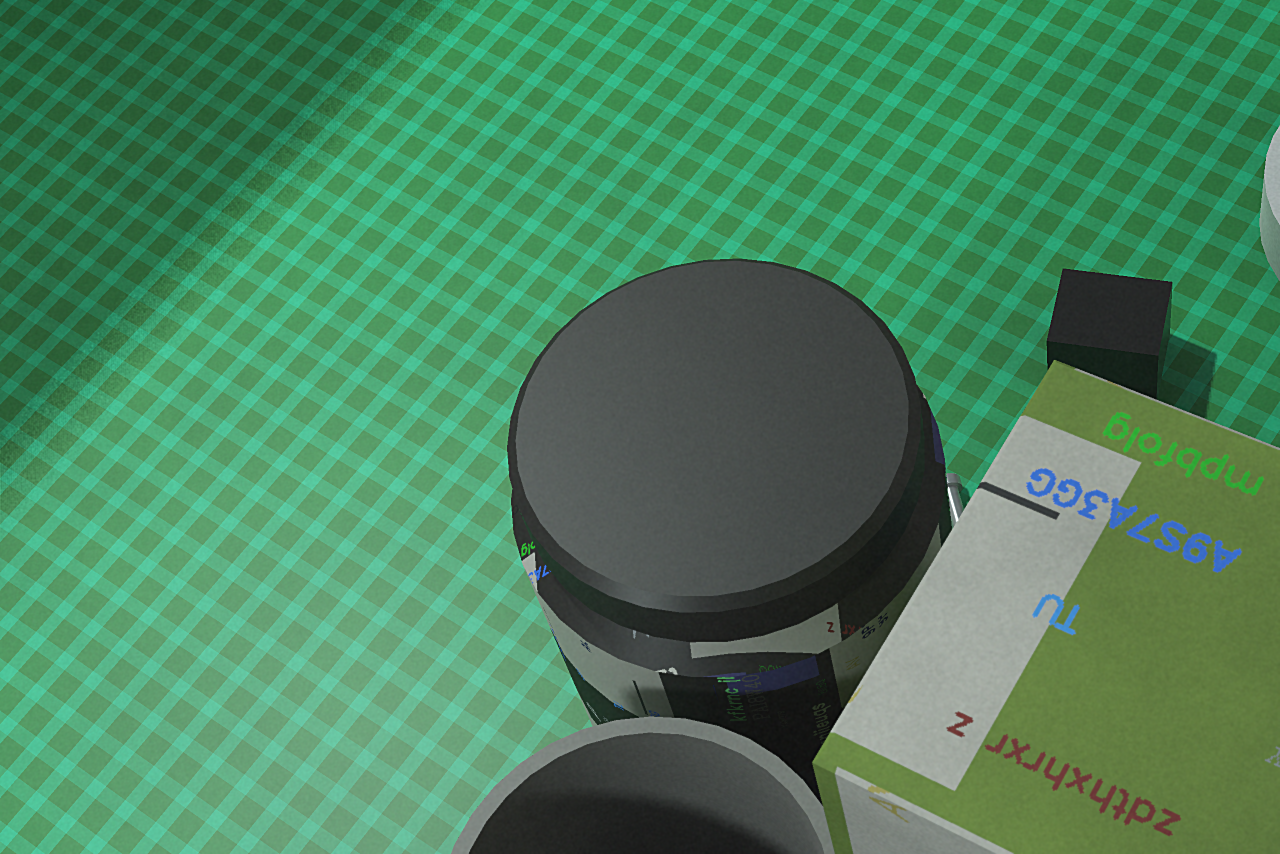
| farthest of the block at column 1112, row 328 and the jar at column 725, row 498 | The block. |
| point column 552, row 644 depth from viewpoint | 0.528 metres. |
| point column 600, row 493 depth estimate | 0.391 metres. |
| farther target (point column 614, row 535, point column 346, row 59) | Point column 346, row 59. |
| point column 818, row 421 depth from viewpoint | 0.391 metres. |
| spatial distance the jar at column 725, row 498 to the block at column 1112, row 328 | 0.171 metres. |
